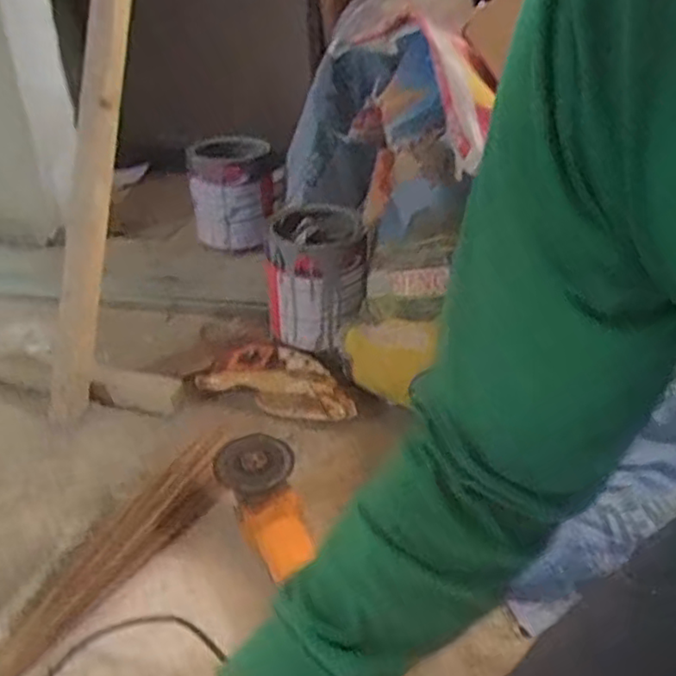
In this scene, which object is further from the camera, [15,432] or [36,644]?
[15,432]

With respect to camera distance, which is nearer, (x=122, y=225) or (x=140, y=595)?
(x=140, y=595)

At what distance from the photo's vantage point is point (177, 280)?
1.262 m

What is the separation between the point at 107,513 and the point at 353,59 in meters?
0.885

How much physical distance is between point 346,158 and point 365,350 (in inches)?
22.67

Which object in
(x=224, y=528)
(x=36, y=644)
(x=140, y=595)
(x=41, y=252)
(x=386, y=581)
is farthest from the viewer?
(x=41, y=252)

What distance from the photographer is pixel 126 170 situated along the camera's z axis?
1715 mm

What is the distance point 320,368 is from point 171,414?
0.230m

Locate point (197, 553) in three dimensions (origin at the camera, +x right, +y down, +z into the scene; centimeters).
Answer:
(-16.0, 24.6, 78.6)

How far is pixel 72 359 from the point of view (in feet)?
3.354

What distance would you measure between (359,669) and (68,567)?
48.4 cm

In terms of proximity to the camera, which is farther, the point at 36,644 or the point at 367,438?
the point at 367,438

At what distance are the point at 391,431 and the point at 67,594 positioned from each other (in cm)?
44.6

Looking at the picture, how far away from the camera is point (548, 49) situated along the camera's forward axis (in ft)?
0.794

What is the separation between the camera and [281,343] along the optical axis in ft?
3.672

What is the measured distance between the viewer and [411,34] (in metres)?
1.002

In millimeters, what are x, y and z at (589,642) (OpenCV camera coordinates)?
(158, 192, 427)

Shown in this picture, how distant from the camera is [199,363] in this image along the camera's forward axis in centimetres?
110.6

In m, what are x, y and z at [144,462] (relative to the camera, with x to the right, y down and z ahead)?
(-0.255, 0.164, 0.910)

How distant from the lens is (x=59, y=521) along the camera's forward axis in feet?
2.646

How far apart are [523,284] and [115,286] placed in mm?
993

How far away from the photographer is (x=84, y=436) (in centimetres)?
93.2

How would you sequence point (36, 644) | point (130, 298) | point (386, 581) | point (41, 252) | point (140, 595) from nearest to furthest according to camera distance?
point (386, 581)
point (36, 644)
point (140, 595)
point (130, 298)
point (41, 252)
